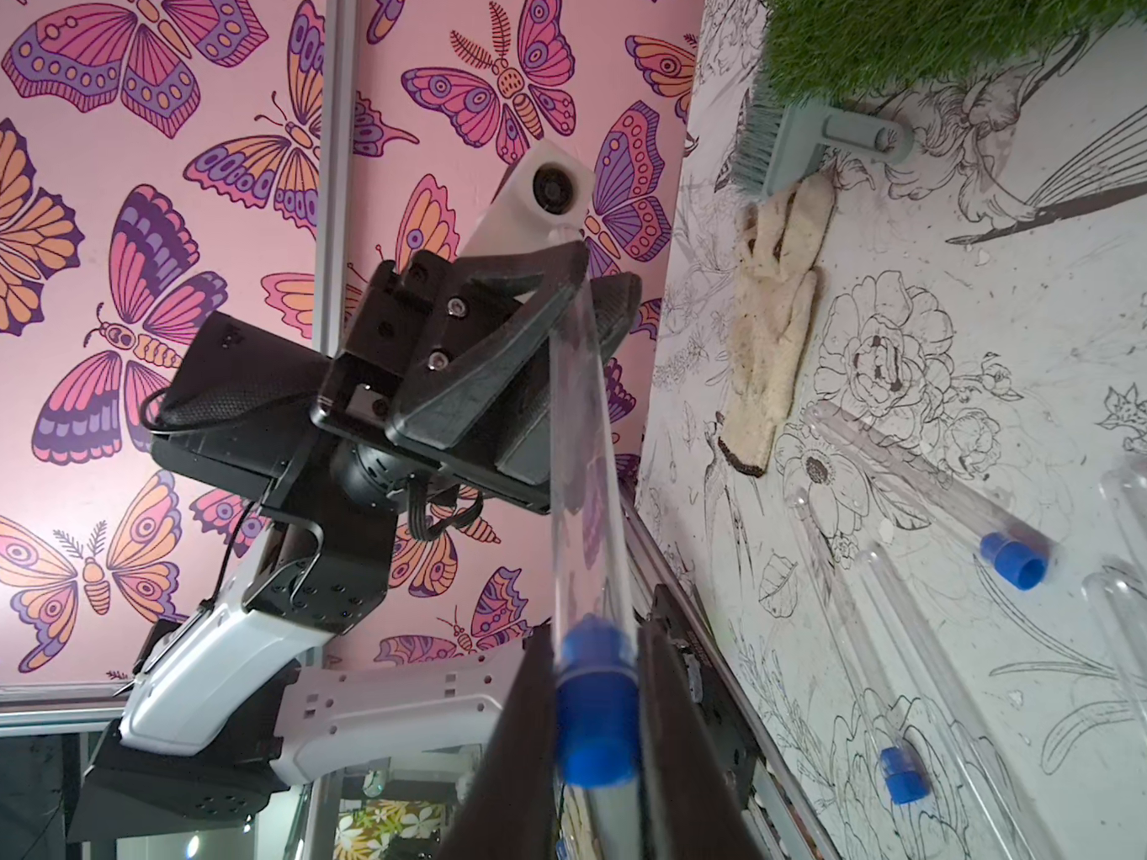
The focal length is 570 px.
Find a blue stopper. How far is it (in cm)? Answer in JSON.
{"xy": [596, 727], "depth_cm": 7.6}
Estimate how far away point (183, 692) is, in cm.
34.3
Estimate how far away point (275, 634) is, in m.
0.31
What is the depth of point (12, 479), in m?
0.66
